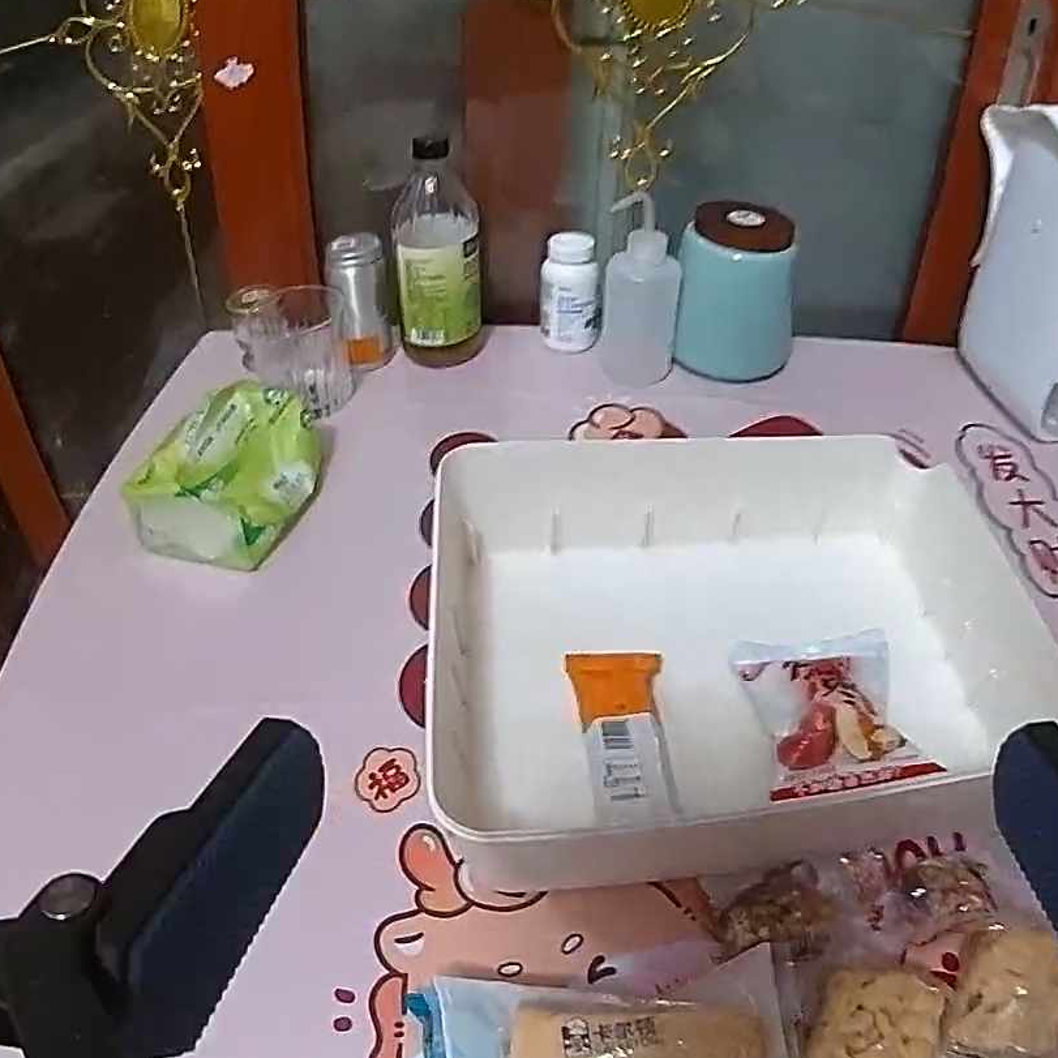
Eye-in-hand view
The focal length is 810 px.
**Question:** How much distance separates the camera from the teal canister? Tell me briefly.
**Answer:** The teal canister sits about 613 millimeters away.

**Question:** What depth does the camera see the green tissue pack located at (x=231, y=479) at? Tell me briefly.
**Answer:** That's 485 millimeters.

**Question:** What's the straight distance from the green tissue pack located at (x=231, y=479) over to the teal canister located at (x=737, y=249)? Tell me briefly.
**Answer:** Close to 415 millimeters.

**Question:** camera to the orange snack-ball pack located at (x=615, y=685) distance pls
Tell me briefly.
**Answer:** Approximately 425 millimeters.

